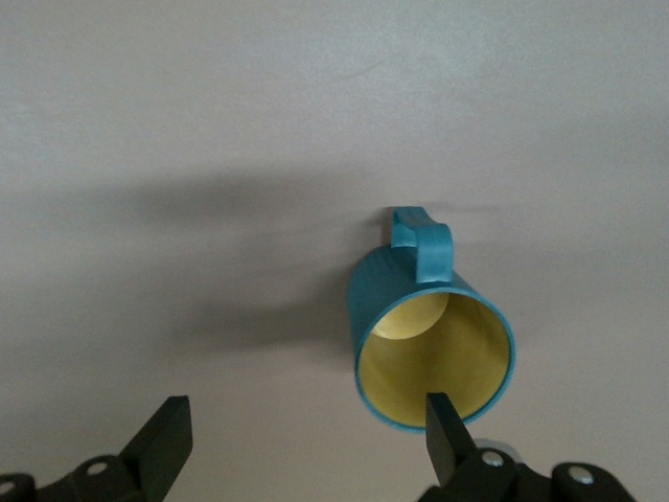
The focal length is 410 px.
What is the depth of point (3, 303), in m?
0.282
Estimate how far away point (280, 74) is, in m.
0.245
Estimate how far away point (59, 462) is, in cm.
32.3
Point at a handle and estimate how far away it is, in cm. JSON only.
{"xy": [416, 230], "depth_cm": 19.4}
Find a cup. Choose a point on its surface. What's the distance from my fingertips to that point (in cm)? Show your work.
Where the fingertips would meet: pixel (310, 400), depth ≈ 16.4 cm
Cup: pixel (425, 334), depth ≈ 28.8 cm
Ahead = object depth - fingertip depth = 28.8 - 16.4 = 12.4 cm
Right of the fingertips ≈ 7.4 cm
Down from the fingertips ≈ -0.2 cm
Distance = sqrt(ahead^2 + right^2 + down^2) = sqrt(12.4^2 + 7.4^2 + (-0.2)^2) = 14.4 cm
